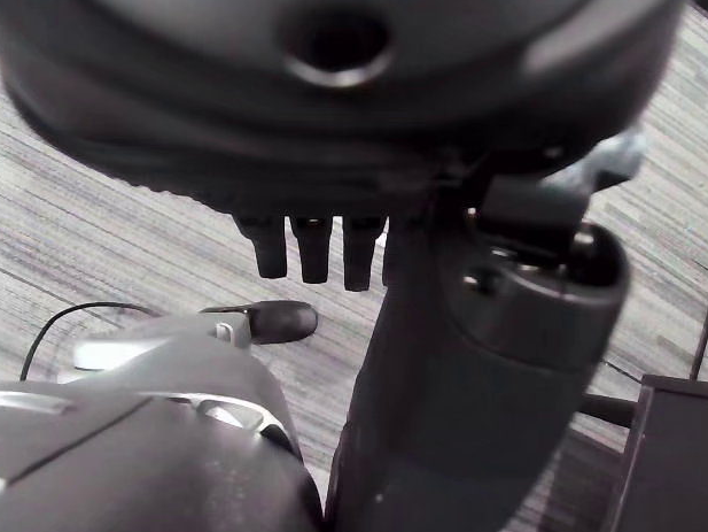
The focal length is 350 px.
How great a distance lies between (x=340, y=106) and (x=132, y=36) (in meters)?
0.028

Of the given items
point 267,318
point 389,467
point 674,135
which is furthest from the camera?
point 674,135

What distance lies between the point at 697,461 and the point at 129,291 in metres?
0.779

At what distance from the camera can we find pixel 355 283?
16.9cm

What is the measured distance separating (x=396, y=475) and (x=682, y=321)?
3.051 feet

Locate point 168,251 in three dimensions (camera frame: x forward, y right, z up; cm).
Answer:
(57.2, -30.7, 2.4)

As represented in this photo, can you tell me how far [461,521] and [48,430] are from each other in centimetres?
10.5

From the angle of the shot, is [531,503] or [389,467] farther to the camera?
[531,503]

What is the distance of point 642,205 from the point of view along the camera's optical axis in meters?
0.723

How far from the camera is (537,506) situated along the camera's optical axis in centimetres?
61.1

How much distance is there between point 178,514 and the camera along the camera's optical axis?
0.077m

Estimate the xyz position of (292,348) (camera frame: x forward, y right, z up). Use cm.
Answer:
(58.2, -10.5, -14.2)

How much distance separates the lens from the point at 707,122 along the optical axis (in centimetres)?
77.1

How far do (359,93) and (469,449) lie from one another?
0.062 m

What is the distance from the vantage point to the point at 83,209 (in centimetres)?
56.4

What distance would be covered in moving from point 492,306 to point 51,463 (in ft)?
0.329

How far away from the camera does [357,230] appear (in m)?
0.138

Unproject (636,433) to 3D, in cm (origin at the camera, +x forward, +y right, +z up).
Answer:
(43.8, 36.5, -21.7)

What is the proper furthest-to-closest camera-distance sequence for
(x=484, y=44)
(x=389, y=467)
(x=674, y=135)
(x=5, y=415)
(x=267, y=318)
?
1. (x=674, y=135)
2. (x=267, y=318)
3. (x=5, y=415)
4. (x=389, y=467)
5. (x=484, y=44)

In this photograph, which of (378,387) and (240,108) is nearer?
(240,108)

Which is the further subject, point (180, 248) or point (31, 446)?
point (180, 248)

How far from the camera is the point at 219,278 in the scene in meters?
0.578

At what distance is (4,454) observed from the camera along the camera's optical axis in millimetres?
73
